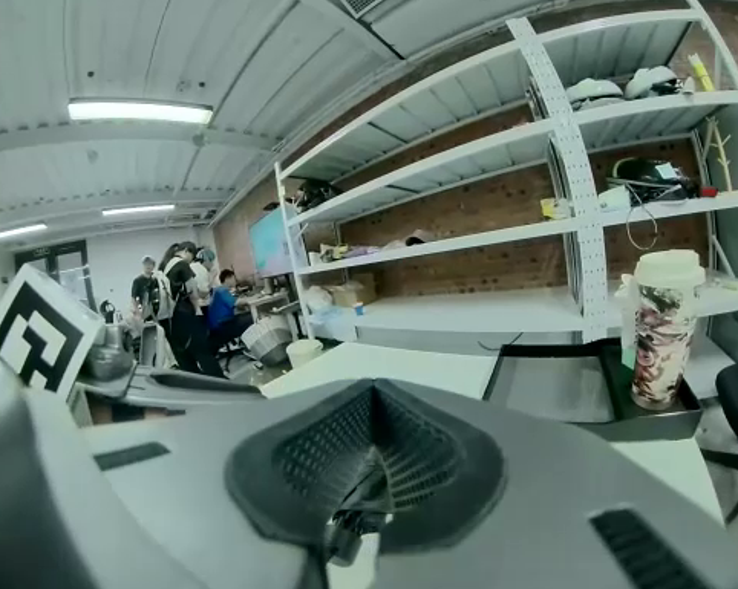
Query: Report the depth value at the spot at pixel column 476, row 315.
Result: About 1.21 metres
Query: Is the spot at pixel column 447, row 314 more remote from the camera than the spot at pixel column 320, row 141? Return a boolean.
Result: False
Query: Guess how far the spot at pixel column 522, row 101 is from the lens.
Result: About 1.00 metres
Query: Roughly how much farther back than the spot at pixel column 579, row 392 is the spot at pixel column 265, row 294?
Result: About 2.76 metres
